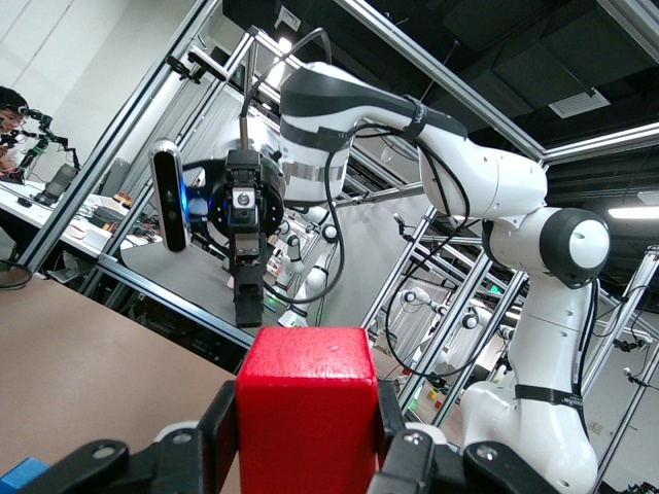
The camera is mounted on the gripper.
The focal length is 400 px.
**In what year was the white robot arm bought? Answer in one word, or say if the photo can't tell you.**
Unknown

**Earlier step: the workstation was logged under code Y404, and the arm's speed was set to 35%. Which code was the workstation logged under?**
Code Y404

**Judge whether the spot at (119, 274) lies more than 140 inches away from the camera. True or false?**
False

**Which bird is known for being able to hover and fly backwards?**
The hummingbird

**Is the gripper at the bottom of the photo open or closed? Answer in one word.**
Closed

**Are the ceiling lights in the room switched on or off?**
The ceiling lights are switched on.

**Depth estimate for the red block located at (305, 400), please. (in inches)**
Around 5.6 inches.

